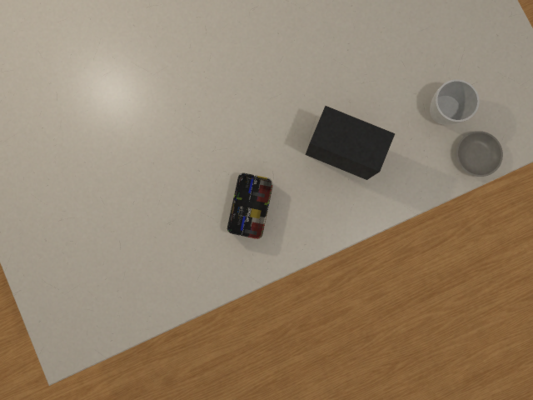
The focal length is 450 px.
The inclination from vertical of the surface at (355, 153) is 90°.
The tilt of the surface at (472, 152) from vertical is 90°.
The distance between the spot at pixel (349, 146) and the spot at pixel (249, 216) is 0.21 metres.
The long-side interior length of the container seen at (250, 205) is 0.10 metres.
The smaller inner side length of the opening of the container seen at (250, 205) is 0.06 metres.
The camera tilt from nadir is 5°.
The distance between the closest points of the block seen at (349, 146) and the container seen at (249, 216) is 0.08 metres.
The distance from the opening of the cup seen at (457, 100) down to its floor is 0.05 metres.
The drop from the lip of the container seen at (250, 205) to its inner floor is 0.03 metres.
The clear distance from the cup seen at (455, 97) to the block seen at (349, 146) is 0.10 metres.
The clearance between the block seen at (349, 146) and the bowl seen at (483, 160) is 0.13 metres.
